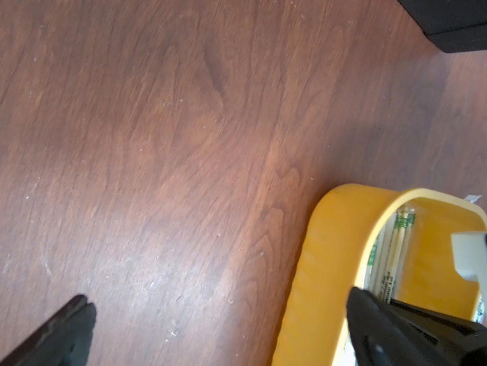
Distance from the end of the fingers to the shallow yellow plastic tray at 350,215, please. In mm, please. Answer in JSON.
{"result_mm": 140}
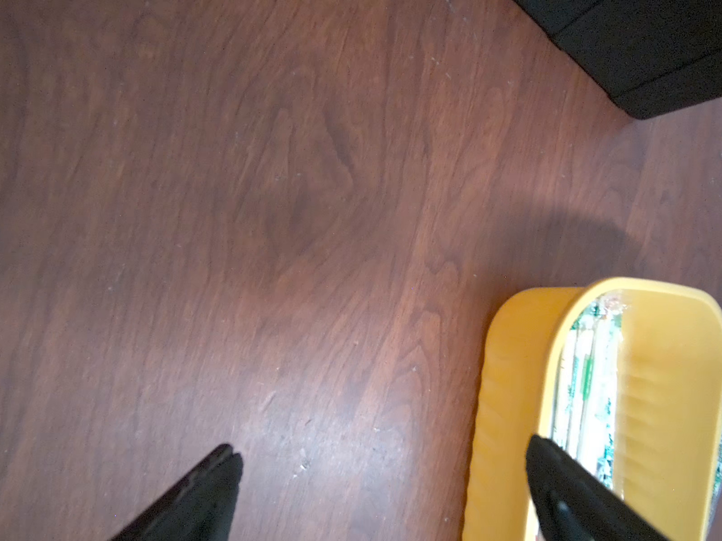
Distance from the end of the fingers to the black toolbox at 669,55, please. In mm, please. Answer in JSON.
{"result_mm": 265}
